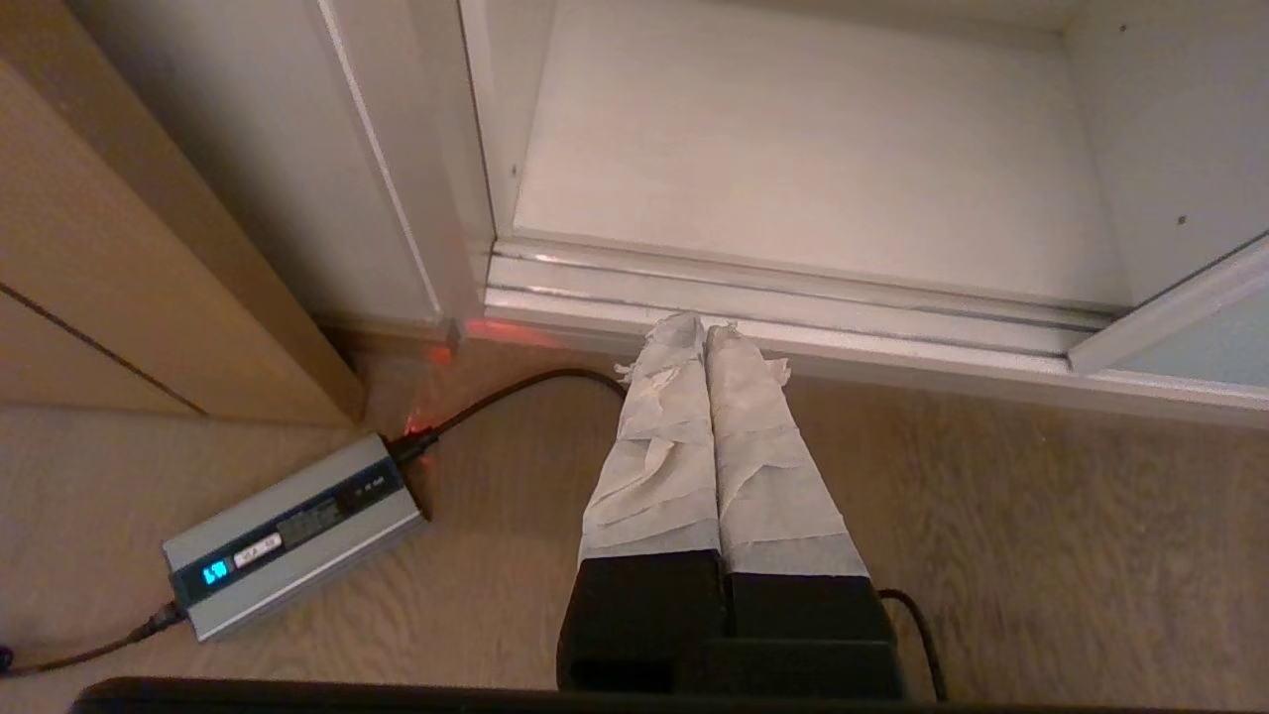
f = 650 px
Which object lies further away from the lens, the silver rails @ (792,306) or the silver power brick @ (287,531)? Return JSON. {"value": "silver rails"}
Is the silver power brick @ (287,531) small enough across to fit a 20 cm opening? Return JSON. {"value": true}
